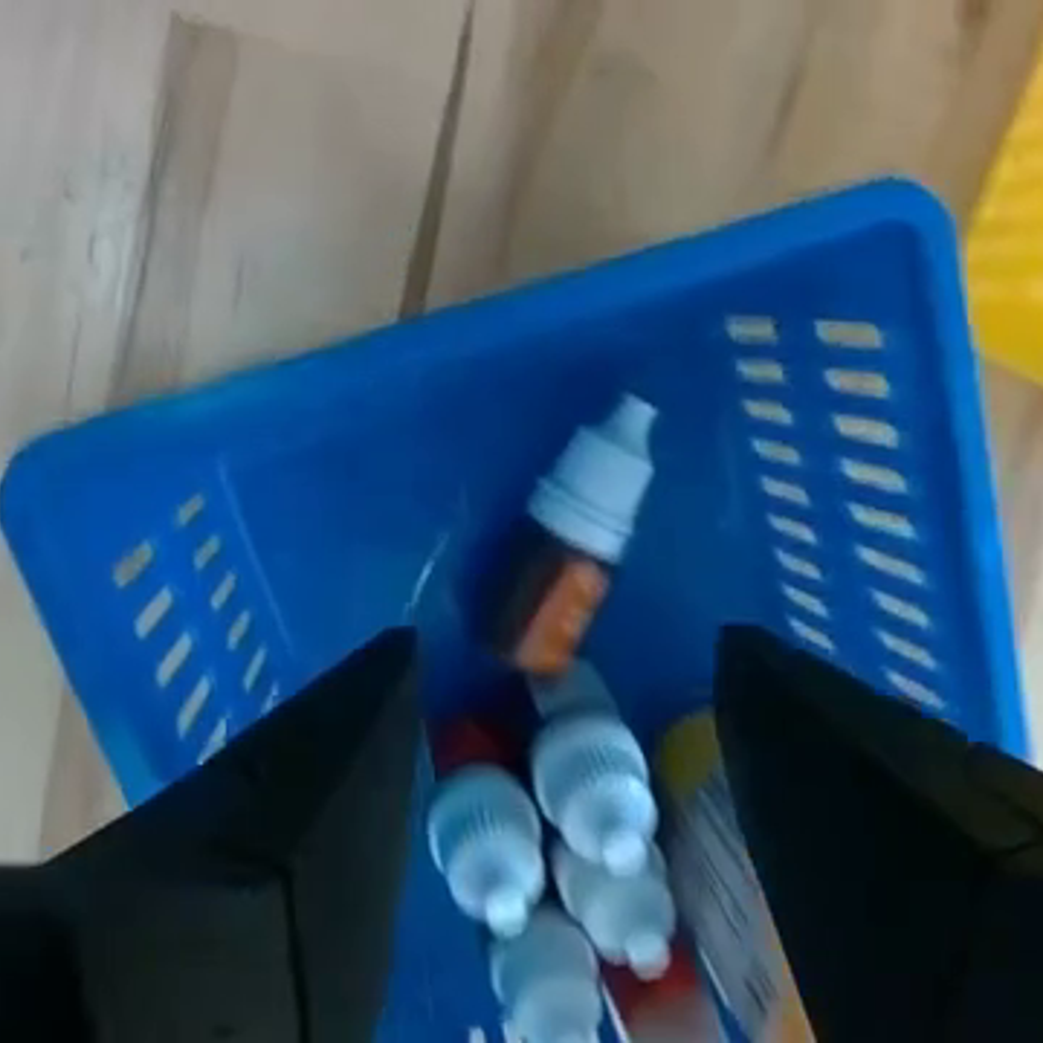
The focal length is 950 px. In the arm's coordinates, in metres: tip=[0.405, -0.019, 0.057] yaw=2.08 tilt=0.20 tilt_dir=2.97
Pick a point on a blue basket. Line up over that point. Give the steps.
Blue basket: pixel (256, 520)
Where the gripper would land: (527, 578)
Gap right in the picture ≈ -0.044 m
Gap up in the picture ≈ 0.007 m
Picture right, in the arm's axes = (cos(yaw), sin(yaw)) = (cos(2.08), sin(2.08)) = (-0.487, 0.873)
Picture up, in the arm's axes = (-sin(yaw), cos(yaw)) = (-0.873, -0.487)
Move = gap right × picture right + gap up × picture up = -0.044 × (-0.487, 0.873) + 0.007 × (-0.873, -0.487) = (0.015, -0.042) m
Target = tip + move = (0.405, -0.019) + (0.015, -0.042) = (0.420, -0.061) m
Length of the move = √(0.015² + (-0.042)²) = 0.045 m
Lined up to begin with (within 0.02 m)? 0.045 ≥ 0.02, so no
